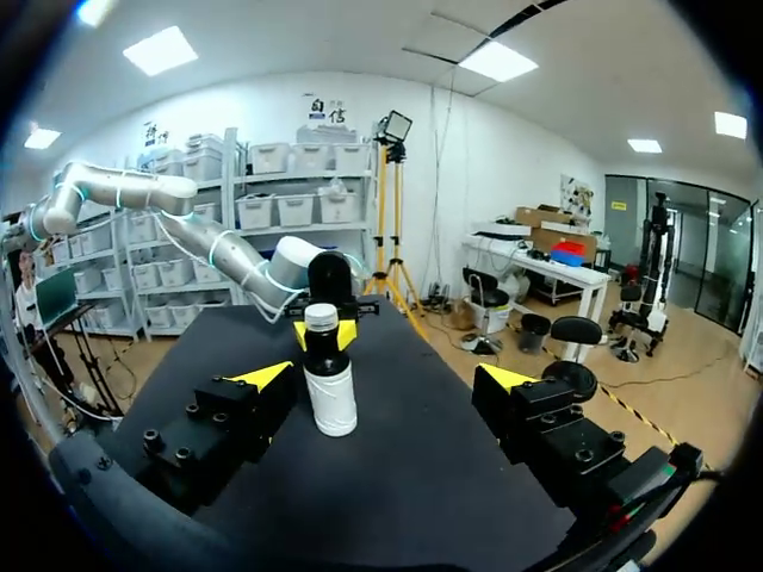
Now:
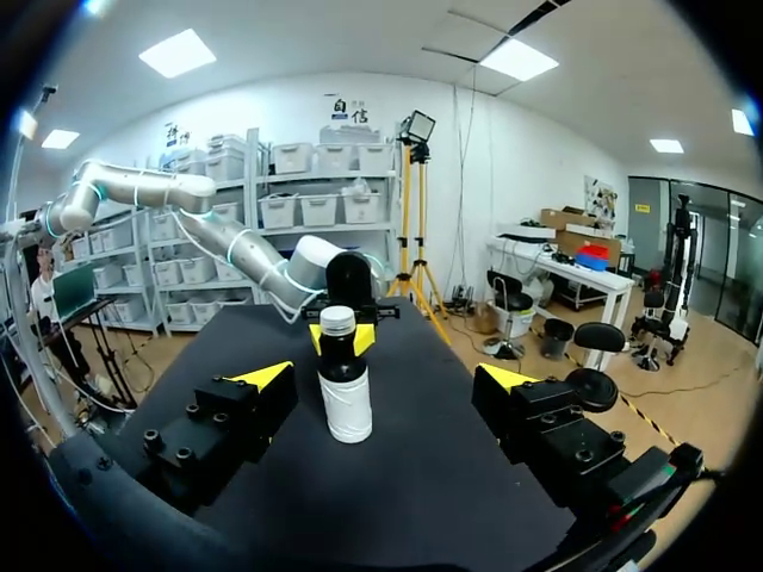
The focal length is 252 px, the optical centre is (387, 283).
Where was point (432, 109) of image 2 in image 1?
[409, 109]
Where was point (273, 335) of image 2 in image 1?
[255, 335]
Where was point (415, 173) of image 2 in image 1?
[391, 172]
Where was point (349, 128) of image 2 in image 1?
[326, 127]
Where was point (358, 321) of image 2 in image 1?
[340, 317]
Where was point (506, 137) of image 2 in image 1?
[482, 137]
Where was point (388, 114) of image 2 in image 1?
[364, 114]
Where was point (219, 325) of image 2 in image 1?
[201, 328]
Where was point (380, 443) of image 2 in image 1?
[369, 439]
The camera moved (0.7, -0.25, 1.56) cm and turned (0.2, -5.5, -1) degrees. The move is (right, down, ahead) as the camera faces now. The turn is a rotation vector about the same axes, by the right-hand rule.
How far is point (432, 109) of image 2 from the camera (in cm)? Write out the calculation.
Same point in image 1: (409, 109)
Lens distortion: too large to triangulate
Estimated depth ~ 213.7 cm
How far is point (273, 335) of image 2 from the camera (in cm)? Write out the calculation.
Same point in image 1: (255, 335)
Lens distortion: too large to triangulate
Estimated depth ~ 62.1 cm
